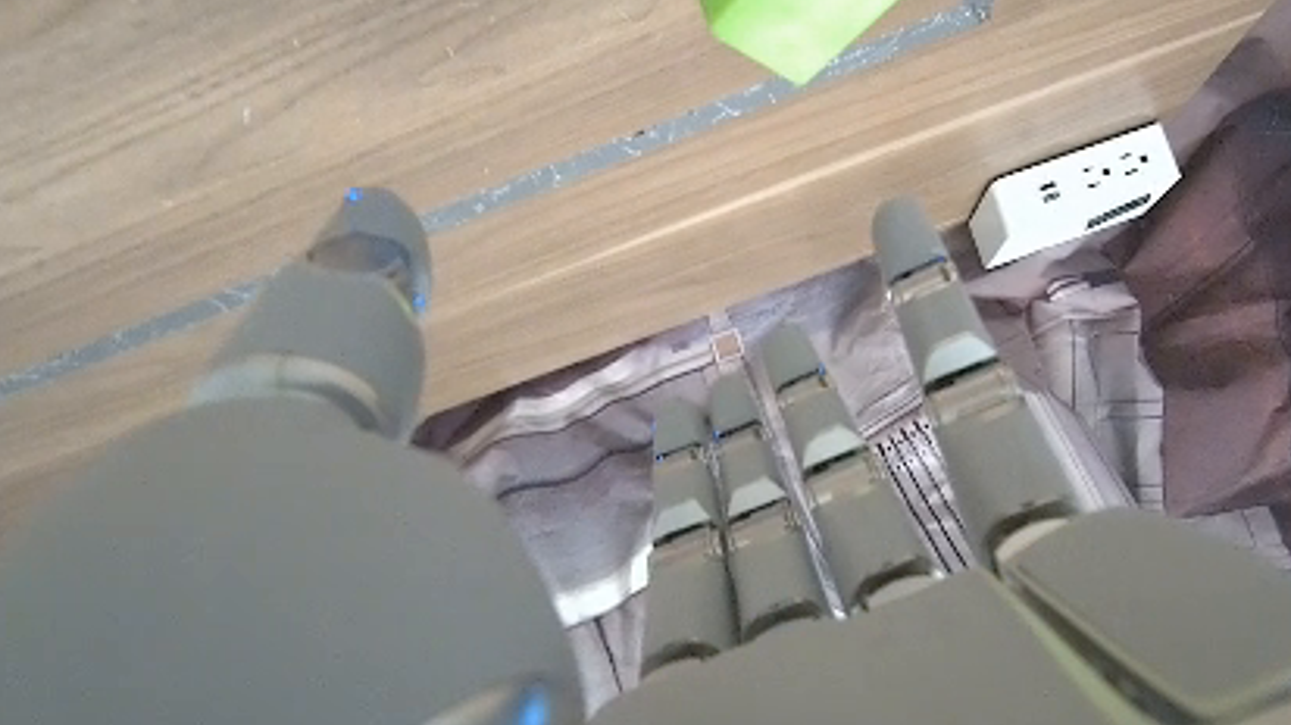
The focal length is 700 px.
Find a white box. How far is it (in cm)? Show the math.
Location: (1080, 192)
Edges: (1057, 153), (1086, 235)
Size in pixels = sqrt((1086 - 1057)**2 + (235 - 153)**2) = 87 px
True size ~ 6.9 cm
Distance from the camera = focal length * true size / size in pixels = 700 * 6.9 / 87 = 55.5 cm
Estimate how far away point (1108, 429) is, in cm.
58.4
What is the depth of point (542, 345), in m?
0.57
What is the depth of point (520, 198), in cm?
37.3
